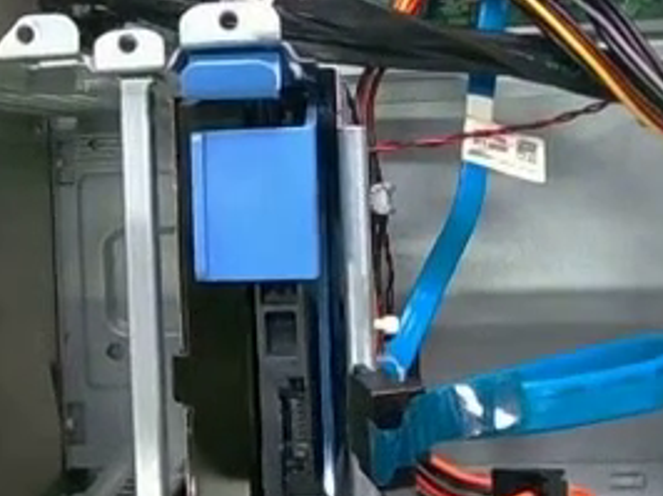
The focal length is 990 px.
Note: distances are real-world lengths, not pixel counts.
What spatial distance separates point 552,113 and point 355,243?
0.399 ft

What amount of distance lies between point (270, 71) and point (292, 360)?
51 millimetres

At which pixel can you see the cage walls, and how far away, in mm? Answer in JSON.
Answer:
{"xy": [36, 41], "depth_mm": 168}

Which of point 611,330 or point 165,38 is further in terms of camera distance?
point 611,330

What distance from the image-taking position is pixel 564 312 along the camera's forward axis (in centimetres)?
33.0

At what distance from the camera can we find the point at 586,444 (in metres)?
0.34

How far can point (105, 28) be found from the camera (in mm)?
293

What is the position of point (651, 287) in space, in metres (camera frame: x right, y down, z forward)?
(0.102, 0.012, 0.328)

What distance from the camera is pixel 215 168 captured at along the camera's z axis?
0.17 metres

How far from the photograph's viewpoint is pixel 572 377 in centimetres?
19.5

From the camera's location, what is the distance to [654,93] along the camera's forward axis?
24.9 centimetres

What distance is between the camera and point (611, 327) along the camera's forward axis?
33.0cm

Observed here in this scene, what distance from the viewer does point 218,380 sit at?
0.586 feet

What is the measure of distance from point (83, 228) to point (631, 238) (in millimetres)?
179

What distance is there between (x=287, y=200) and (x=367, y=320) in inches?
1.14

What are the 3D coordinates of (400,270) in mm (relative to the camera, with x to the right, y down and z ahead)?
(22, 7, 327)

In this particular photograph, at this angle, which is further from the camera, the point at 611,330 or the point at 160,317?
the point at 611,330
